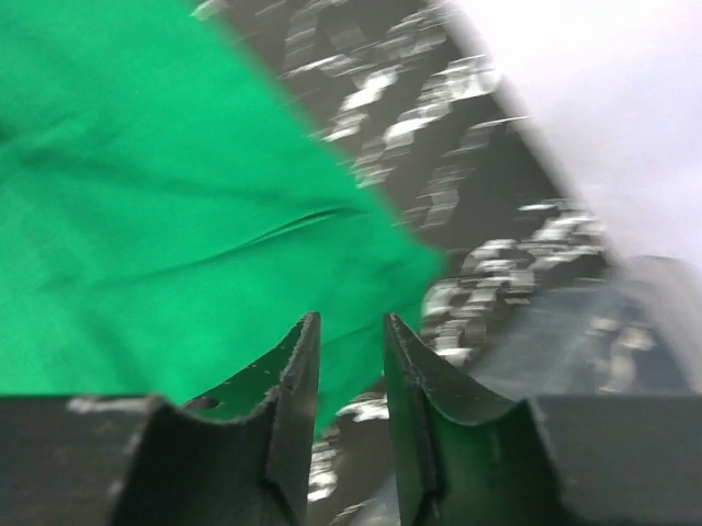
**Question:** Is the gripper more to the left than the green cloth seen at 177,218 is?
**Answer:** no

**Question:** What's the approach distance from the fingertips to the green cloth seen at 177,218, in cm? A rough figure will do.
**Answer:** About 9 centimetres along the axis.

